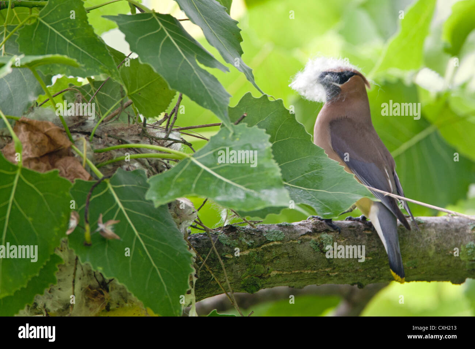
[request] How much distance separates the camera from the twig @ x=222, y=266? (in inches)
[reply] 17.7 in
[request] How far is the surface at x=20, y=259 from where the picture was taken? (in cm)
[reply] 35.9 cm
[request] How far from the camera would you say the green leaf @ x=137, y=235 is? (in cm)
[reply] 37.3 cm
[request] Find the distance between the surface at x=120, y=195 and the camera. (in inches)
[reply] 14.8 in
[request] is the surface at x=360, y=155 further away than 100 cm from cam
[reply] no
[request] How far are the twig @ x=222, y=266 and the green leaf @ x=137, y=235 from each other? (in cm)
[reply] 9.4 cm
